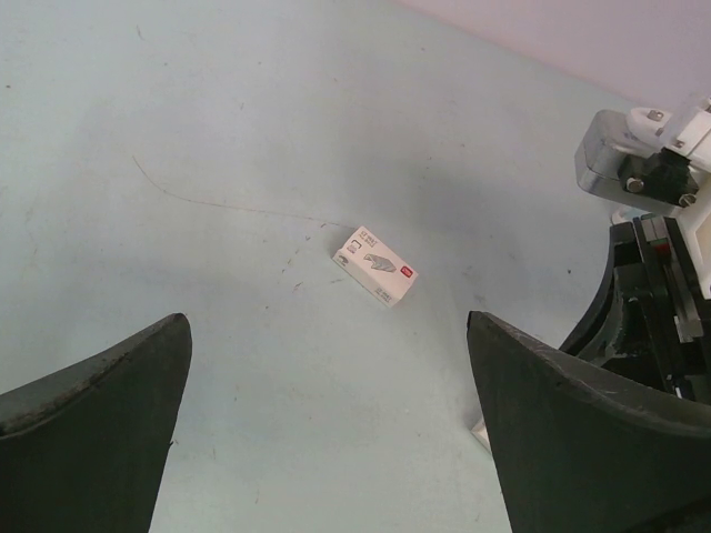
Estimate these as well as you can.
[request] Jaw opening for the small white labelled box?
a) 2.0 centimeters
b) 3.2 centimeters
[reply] b
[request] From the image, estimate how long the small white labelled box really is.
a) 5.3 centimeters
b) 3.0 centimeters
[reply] a
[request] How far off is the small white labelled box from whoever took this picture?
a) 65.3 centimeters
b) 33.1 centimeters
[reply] b
